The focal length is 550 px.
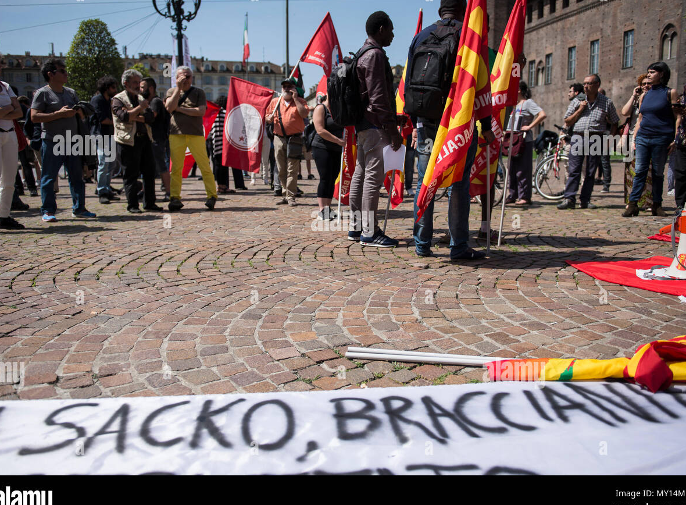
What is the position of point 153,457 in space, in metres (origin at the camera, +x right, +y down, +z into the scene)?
(-0.73, 0.79, 2.10)

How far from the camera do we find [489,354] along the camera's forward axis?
305 centimetres

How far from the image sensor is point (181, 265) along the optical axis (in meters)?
5.27

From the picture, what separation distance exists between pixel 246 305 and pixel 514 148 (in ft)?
20.8

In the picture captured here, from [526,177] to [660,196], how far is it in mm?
2243

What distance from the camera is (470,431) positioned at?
2.28 m

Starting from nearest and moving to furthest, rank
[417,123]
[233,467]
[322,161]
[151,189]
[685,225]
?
[233,467], [685,225], [417,123], [322,161], [151,189]

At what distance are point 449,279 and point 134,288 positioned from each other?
2624mm

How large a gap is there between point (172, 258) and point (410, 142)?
5.75 meters

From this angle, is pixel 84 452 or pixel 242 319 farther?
pixel 242 319

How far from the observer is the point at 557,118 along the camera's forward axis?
164 feet

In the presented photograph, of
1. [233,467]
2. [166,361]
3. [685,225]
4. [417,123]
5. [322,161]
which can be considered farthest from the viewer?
[322,161]

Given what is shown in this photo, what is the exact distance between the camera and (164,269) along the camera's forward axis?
5.14 metres

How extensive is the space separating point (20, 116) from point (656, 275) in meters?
7.14

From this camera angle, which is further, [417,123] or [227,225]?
[227,225]

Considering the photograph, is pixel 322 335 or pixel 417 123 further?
pixel 417 123

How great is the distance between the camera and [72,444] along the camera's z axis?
2186 mm

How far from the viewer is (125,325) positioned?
11.8ft

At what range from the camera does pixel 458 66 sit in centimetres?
487

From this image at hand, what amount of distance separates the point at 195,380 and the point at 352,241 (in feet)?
12.6

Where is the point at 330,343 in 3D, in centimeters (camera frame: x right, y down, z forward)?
(-7, 54, 326)

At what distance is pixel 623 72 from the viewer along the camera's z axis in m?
42.2
